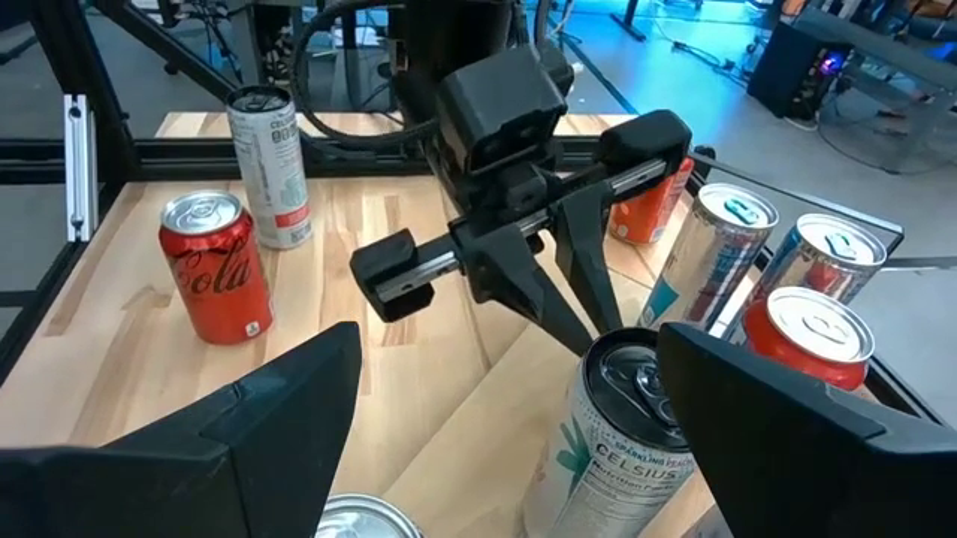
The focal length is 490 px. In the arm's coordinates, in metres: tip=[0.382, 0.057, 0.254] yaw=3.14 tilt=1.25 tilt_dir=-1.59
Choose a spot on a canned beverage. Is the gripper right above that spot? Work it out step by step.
Canned beverage: pixel (733, 217)
Where the gripper would land: below the picture
Gap right in the picture ≈ 0.161 m
Gap up in the picture ≈ 0.190 m
Picture right, in the arm's axes = (cos(yaw), sin(yaw)) = (cos(3.14), sin(3.14)) = (-1.000, 0.002)
Picture up, in the arm's axes = (-sin(yaw), cos(yaw)) = (-0.002, -1.000)
Move = gap right × picture right + gap up × picture up = 0.161 × (-1.000, 0.002) + 0.190 × (-0.002, -1.000) = (-0.161, -0.190) m
Goal = tip + move = (0.382, 0.057) + (-0.161, -0.190) = (0.221, -0.133) m
Length of the move = √((-0.161)² + (-0.190)²) = 0.249 m
Lined up (within 0.02 m)? 0.249 ≥ 0.02, so no
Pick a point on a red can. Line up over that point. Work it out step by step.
Red can: pixel (207, 241)
Where the gripper would land: below the picture
Gap right in the picture ≈ -0.193 m
Gap up in the picture ≈ 0.202 m
Picture right, in the arm's axes = (cos(yaw), sin(yaw)) = (cos(3.14), sin(3.14)) = (-1.000, 0.002)
Picture up, in the arm's axes = (-sin(yaw), cos(yaw)) = (-0.002, -1.000)
Move = gap right × picture right + gap up × picture up = -0.193 × (-1.000, 0.002) + 0.202 × (-0.002, -1.000) = (0.193, -0.202) m
Goal = tip + move = (0.382, 0.057) + (0.193, -0.202) = (0.575, -0.145) m
Length of the move = √(0.193² + (-0.202)²) = 0.279 m
Lined up to begin with (within 0.02 m)? 0.279 ≥ 0.02, so no
